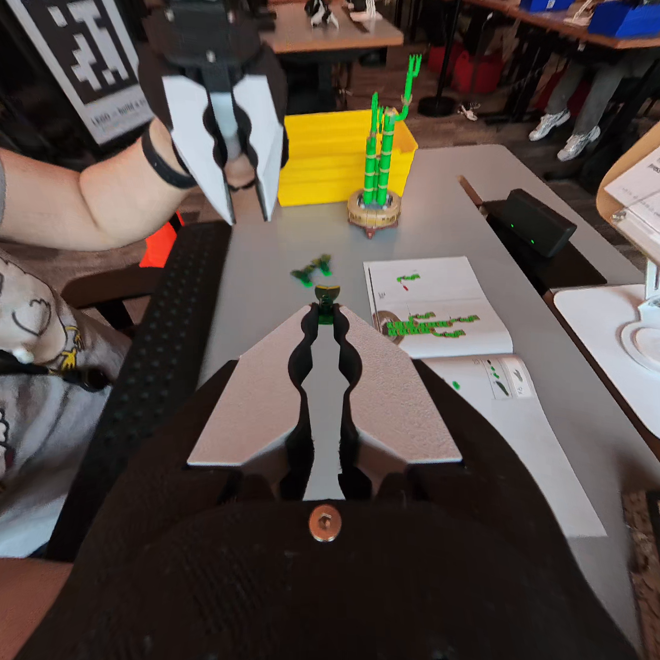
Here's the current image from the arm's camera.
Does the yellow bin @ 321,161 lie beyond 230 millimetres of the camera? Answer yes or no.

Yes

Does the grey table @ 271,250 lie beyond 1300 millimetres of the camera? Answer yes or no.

No

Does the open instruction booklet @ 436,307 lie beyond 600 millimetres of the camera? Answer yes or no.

No

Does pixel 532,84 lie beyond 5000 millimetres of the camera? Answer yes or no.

No

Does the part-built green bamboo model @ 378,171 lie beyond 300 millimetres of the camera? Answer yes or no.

Yes

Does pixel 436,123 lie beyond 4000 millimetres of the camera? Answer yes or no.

No

